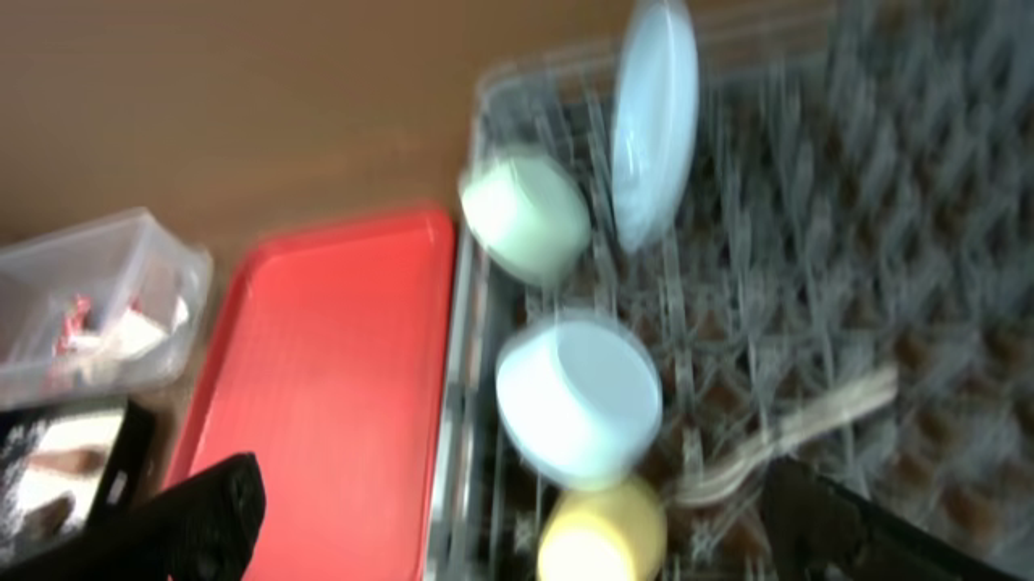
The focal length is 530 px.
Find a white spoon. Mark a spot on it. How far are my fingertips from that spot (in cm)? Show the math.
Where the fingertips would meet: pixel (510, 481), depth ≈ 9.5 cm
White spoon: pixel (794, 436), depth ≈ 37.3 cm
Forward = object depth − fingertip depth = 37.3 − 9.5 = 27.8 cm
Right of the fingertips ≈ 20.2 cm
Down from the fingertips ≈ 7.1 cm
Distance = √(forward² + right² + down²) = √(27.8² + 20.2² + 7.1²) = 35.1 cm
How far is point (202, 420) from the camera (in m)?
0.564
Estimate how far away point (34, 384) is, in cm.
67.1
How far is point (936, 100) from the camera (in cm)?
44.1
